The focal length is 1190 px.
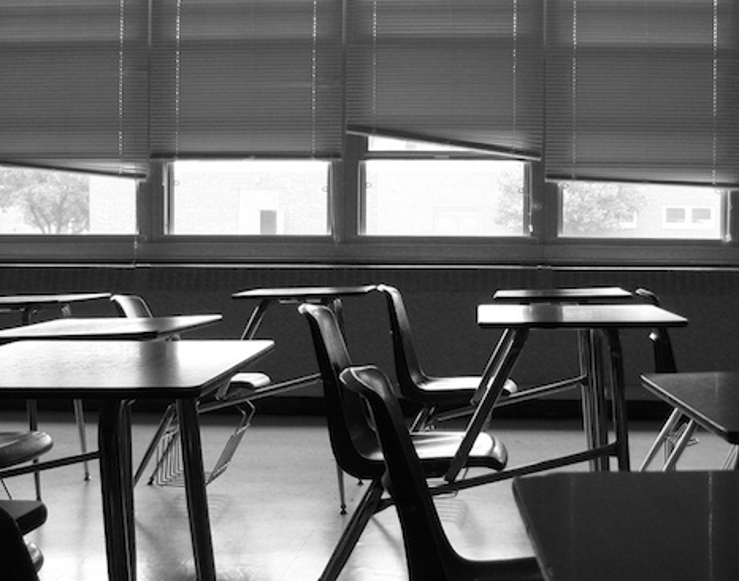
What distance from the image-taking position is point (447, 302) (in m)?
6.96

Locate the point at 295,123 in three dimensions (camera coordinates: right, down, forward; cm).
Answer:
(-45, -101, 724)

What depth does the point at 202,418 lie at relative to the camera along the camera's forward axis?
6881mm

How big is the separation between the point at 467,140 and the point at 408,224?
2.04ft

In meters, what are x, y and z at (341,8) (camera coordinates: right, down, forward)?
(-0.17, -1.70, 7.25)

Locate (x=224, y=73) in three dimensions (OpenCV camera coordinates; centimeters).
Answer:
(-88, -132, 730)

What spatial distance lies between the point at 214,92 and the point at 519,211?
1991 millimetres

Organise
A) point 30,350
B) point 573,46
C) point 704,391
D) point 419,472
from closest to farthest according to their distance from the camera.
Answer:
point 419,472 < point 704,391 < point 30,350 < point 573,46

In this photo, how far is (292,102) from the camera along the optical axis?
7247 mm

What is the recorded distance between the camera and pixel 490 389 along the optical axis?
3381mm

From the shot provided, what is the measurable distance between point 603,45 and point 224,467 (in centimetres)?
374

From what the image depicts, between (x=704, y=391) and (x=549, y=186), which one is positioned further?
(x=549, y=186)

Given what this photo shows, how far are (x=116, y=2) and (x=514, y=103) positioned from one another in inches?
99.5

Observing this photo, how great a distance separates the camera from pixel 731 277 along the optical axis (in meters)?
6.83

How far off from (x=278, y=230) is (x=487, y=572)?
18.6ft

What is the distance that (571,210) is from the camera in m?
7.20

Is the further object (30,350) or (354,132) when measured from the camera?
(354,132)

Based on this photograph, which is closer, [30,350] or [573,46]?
[30,350]

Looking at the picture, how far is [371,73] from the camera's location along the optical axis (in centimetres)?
722

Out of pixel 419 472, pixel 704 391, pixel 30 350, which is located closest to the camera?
pixel 419 472

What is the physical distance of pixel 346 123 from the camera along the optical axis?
724 cm

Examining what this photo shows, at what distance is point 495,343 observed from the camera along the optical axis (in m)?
6.92

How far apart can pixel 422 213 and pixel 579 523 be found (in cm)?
623
